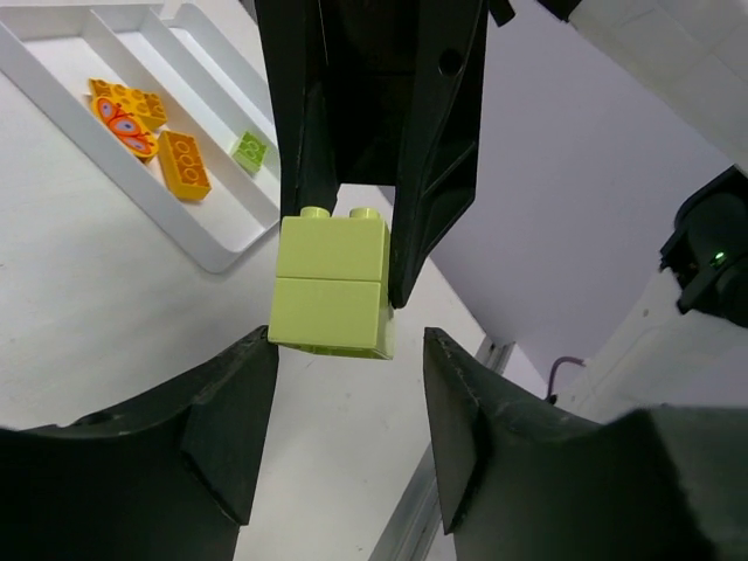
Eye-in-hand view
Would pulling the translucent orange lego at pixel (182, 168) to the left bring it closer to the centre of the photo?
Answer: no
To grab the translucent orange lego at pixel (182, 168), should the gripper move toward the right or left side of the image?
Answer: left
